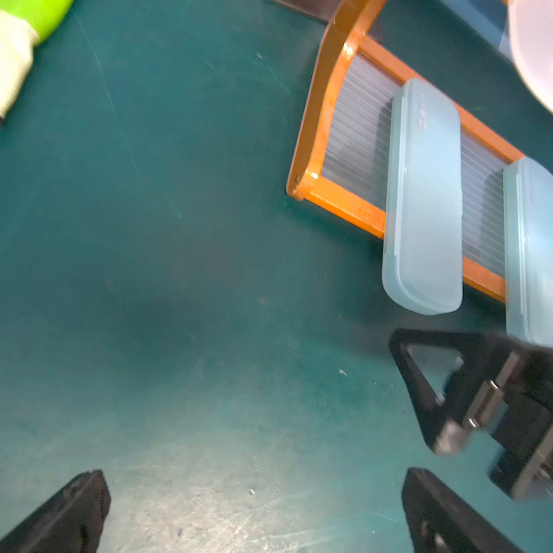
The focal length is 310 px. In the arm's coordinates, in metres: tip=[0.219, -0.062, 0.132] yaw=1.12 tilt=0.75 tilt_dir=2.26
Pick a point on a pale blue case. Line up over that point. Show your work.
Pale blue case: at (423, 227)
Where the gripper would land: (191, 410)
Error right in the picture ≈ 0.173 m
Error up in the picture ≈ 0.128 m
Picture right, in the arm's axes = (cos(yaw), sin(yaw)) = (cos(1.12), sin(1.12)) = (0.436, 0.900)
Picture up, in the arm's axes = (-sin(yaw), cos(yaw)) = (-0.900, 0.436)
Move = error right * picture right + error up * picture up = 0.173 * (0.436, 0.900) + 0.128 * (-0.900, 0.436) = (-0.040, 0.212) m
Goal = tip + move = (0.219, -0.062) + (-0.040, 0.212) = (0.179, 0.150) m
Distance to move = sqrt((-0.040)^2 + 0.212^2) = 0.216 m
Already lined up (within 0.02 m)? 0.216 >= 0.02, so no
